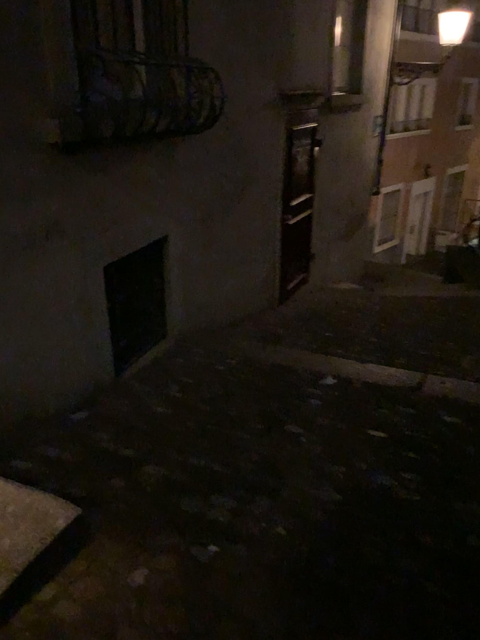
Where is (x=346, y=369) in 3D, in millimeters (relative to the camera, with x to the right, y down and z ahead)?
(702, 325, 3588)

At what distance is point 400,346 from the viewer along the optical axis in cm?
437

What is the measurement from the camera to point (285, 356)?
3.79 m

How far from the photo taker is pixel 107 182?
2.87 meters

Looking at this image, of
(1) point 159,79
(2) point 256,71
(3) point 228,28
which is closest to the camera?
(1) point 159,79

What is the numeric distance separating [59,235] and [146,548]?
1.48 m

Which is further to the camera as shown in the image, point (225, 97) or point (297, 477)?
point (225, 97)

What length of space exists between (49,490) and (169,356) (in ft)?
5.71

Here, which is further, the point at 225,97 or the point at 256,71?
the point at 256,71

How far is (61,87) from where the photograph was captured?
2.38m

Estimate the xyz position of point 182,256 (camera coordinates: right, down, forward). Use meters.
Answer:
(-0.42, -0.46, 3.94)

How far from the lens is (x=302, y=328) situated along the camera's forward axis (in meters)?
4.61

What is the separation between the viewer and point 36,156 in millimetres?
2306

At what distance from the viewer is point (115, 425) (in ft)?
8.63

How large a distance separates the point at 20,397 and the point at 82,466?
0.48 meters

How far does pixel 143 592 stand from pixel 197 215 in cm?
288

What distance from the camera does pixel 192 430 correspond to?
2.64 m

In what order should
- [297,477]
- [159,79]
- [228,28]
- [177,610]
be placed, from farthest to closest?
[228,28]
[159,79]
[297,477]
[177,610]

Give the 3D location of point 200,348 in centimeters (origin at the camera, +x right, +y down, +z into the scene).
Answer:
(-28, 20, 386)

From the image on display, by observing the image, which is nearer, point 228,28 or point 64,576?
point 64,576

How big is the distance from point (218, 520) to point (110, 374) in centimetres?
147

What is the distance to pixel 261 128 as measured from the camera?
4885mm

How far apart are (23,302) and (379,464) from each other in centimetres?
173
